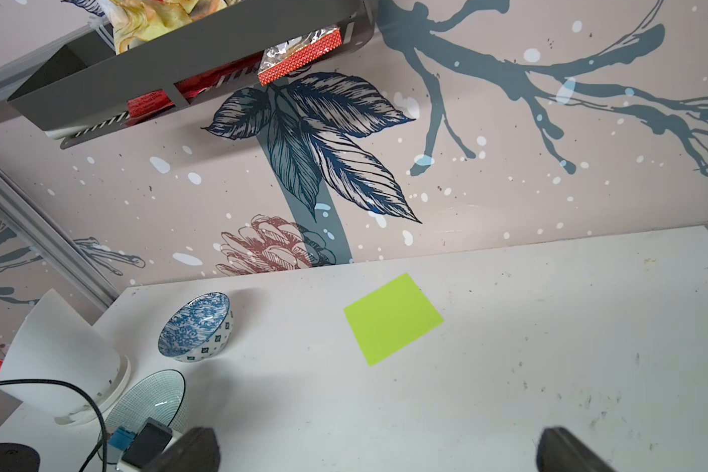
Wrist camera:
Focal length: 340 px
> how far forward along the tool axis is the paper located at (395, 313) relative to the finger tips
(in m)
0.349
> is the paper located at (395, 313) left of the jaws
No.
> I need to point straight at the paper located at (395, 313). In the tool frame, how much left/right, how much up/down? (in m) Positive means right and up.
(0.027, -0.214)
